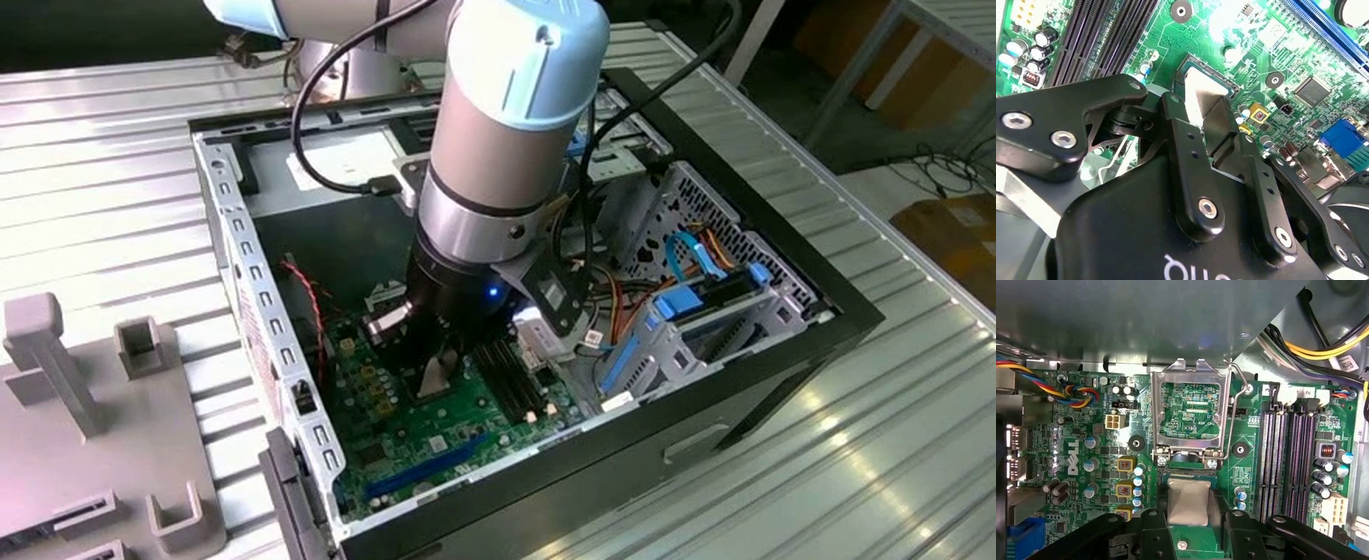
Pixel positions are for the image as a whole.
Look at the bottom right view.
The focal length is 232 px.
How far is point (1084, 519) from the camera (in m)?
0.171
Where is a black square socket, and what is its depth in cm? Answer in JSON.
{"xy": [1188, 474], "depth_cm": 16.3}
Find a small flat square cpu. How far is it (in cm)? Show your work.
Pixel: (1187, 501)
Endpoints: (1186, 524), (1189, 480)
Span in the image = sqrt((1189 - 1186)^2 + (524 - 480)^2) = 44 px
Physical span ≈ 3.1 cm
Distance from the camera = focal length * physical span / span in the image = 232 * 3.1 / 44 = 16.3 cm
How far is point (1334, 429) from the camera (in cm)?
16.3
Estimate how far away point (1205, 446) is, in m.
0.160
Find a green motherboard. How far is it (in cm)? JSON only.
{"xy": [1077, 455], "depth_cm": 16.8}
